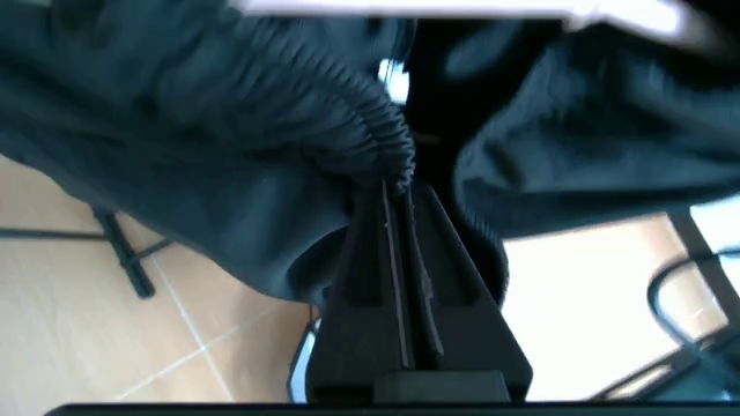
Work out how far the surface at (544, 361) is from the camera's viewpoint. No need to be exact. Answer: 1.30m
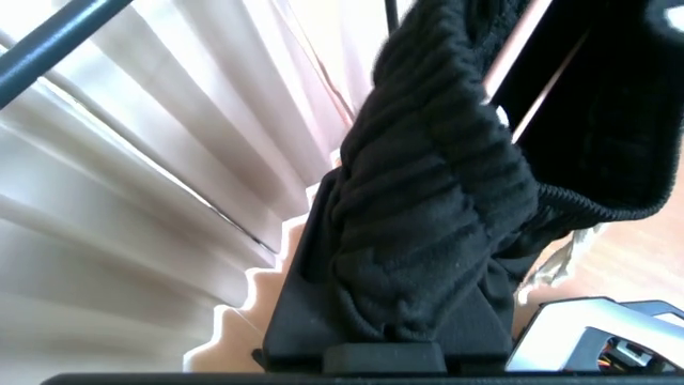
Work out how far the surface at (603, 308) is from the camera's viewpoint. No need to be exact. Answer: 0.90m
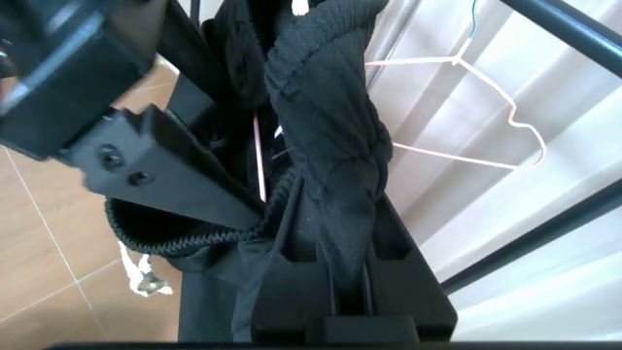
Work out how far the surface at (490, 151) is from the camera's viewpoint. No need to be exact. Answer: 0.78m
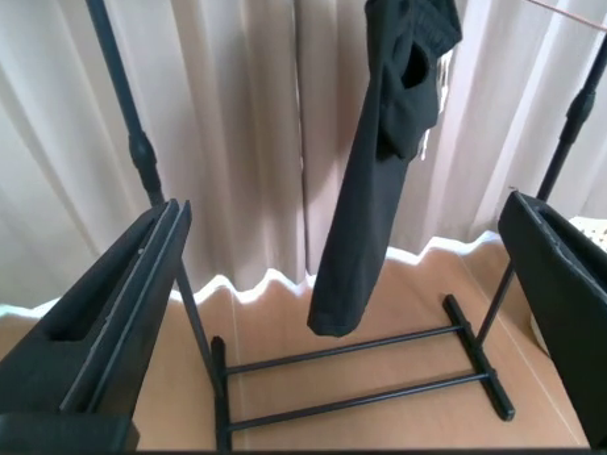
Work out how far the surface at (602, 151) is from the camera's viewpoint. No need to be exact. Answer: 1.43m
